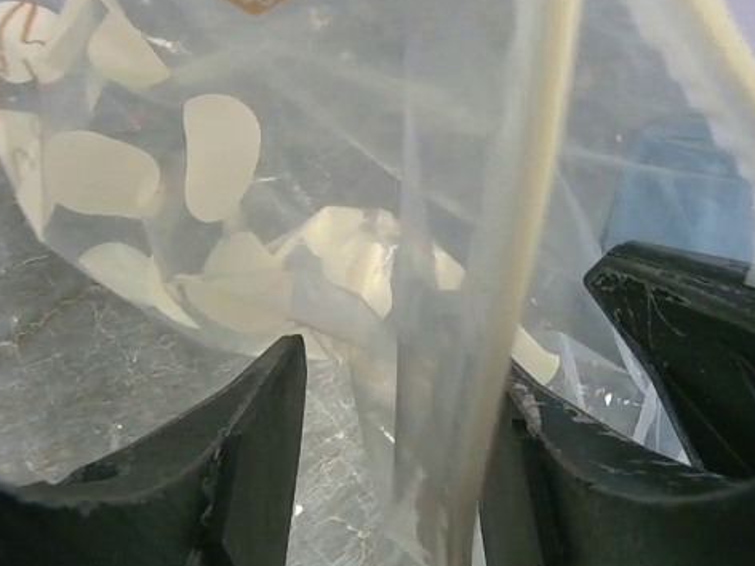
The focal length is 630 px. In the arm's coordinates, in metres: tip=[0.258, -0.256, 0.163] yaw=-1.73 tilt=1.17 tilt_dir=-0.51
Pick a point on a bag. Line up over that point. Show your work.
Bag: at (360, 119)
Where the gripper would land: (165, 361)
Gap right in the image: about 0.094 m
Gap up in the image: about 0.129 m
Image right, in the arm's axes = (cos(yaw), sin(yaw)) = (cos(-1.73), sin(-1.73)) = (-0.159, -0.987)
Image up, in the arm's axes = (-sin(yaw), cos(yaw)) = (0.987, -0.159)
Move = gap right * image right + gap up * image up = 0.094 * (-0.159, -0.987) + 0.129 * (0.987, -0.159) = (0.112, -0.113) m
Goal = tip + move = (0.258, -0.256) + (0.112, -0.113) = (0.370, -0.369) m
Distance to move = sqrt(0.112^2 + (-0.113)^2) = 0.159 m
Lined up before the move (within 0.02 m)? 0.159 >= 0.02, so no
